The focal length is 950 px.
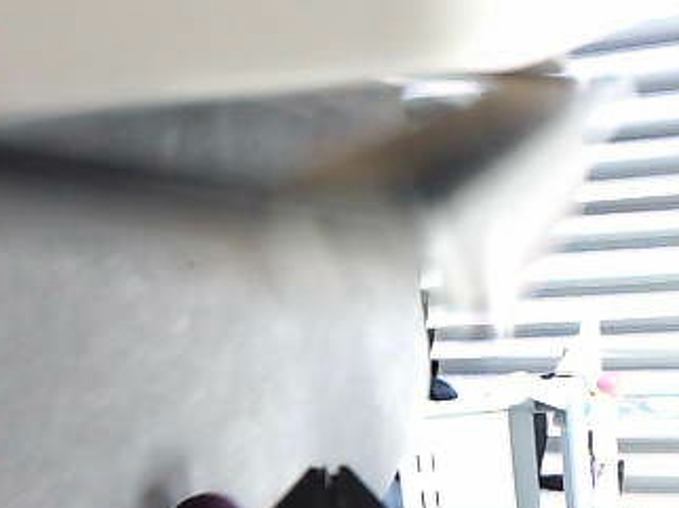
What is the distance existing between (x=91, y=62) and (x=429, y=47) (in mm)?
62

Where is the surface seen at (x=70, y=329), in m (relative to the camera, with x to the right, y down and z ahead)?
(-0.099, 0.028, 0.350)

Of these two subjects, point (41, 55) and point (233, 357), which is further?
point (233, 357)

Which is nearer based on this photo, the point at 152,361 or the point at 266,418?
the point at 152,361

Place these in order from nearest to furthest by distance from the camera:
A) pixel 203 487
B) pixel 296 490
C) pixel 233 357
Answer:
pixel 296 490, pixel 203 487, pixel 233 357

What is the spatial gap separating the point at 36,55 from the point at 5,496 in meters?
0.185

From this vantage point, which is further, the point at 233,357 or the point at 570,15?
the point at 233,357

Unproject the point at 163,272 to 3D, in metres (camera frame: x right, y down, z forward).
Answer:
(-0.076, 0.008, 0.411)

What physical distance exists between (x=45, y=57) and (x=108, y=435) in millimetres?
220

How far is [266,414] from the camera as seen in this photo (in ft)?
1.666

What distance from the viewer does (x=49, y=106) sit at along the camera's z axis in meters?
0.185

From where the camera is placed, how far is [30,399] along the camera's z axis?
0.327m

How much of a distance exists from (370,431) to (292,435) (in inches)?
5.45

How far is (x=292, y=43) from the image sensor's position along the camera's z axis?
0.164 meters

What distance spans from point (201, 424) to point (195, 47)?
29.6 centimetres

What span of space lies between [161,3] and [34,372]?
19.8 cm

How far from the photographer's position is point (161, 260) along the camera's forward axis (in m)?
0.412

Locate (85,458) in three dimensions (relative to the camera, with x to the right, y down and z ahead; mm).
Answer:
(-95, 77, 354)

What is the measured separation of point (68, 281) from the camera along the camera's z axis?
350 millimetres

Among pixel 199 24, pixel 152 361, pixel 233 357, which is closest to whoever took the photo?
pixel 199 24

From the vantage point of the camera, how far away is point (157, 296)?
16.01 inches

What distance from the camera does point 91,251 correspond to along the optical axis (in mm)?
364

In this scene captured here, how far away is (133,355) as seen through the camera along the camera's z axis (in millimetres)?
387
